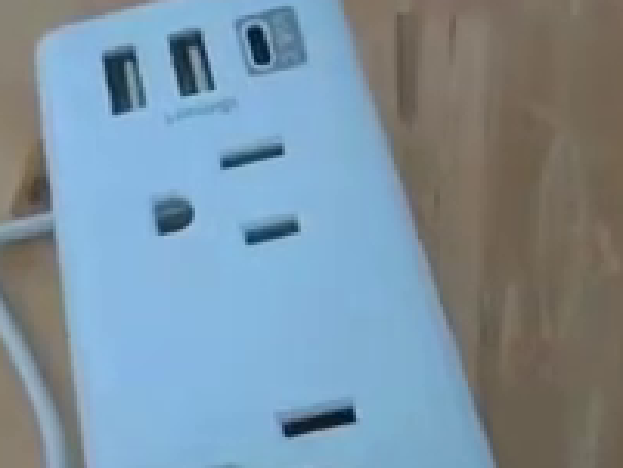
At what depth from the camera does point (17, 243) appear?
0.591 ft

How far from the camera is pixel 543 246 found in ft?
0.56

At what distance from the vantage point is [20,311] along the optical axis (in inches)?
6.72

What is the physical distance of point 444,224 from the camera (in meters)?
0.17

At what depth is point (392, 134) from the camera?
0.19m

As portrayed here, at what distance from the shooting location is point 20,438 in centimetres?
15.5

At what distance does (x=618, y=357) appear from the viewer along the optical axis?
0.16 metres

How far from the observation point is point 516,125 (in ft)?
0.61

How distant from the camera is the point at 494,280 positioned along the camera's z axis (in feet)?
0.55
